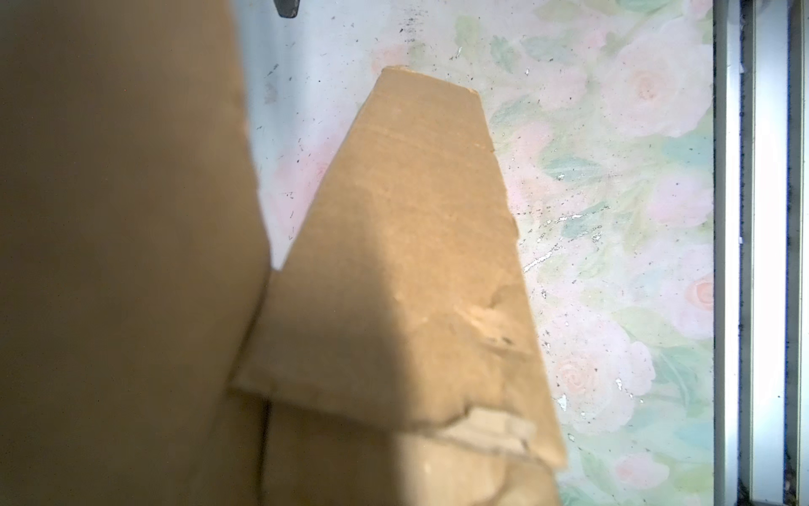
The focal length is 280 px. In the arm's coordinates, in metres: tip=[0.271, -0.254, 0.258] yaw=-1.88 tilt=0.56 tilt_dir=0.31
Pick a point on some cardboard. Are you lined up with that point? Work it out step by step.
Cardboard: pixel (333, 462)
Spot straight below the gripper: (464, 318)
Error right in the image ≈ 0.007 m (measured parallel to the ground, though from here the point appears left of the landing spot)
Error up in the image ≈ 0.023 m (measured parallel to the ground, though from here the point appears below the landing spot)
Image right, in the arm's axes = (cos(yaw), sin(yaw)) = (cos(-1.88), sin(-1.88)) = (-0.304, -0.953)
Image up, in the arm's axes = (-sin(yaw), cos(yaw)) = (0.953, -0.304)
Move = error right × image right + error up × image up = 0.007 × (-0.304, -0.953) + 0.023 × (0.953, -0.304) = (0.020, -0.014) m
New position = tip + move = (0.271, -0.254) + (0.020, -0.014) = (0.291, -0.268) m
Length of the move = √(0.020² + (-0.014)²) = 0.024 m
Lined up (within 0.02 m)? 0.024 ≥ 0.02, so no
